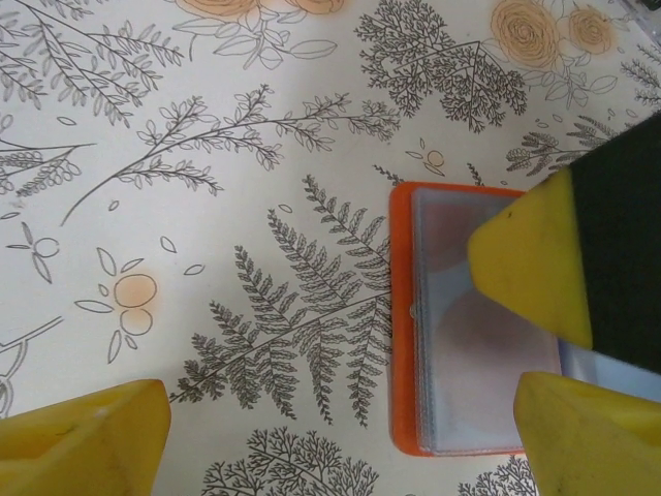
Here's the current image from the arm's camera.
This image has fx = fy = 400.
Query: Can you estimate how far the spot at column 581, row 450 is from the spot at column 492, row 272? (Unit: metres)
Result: It's about 0.043 metres.
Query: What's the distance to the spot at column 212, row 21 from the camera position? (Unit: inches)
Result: I'd estimate 6.2 inches.
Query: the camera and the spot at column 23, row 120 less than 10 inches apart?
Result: Yes
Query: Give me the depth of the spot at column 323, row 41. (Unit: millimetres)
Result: About 168 millimetres.
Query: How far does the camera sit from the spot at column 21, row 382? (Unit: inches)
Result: Its depth is about 4.7 inches.
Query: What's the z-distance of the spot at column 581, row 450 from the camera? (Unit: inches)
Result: Roughly 2.7 inches from the viewpoint.
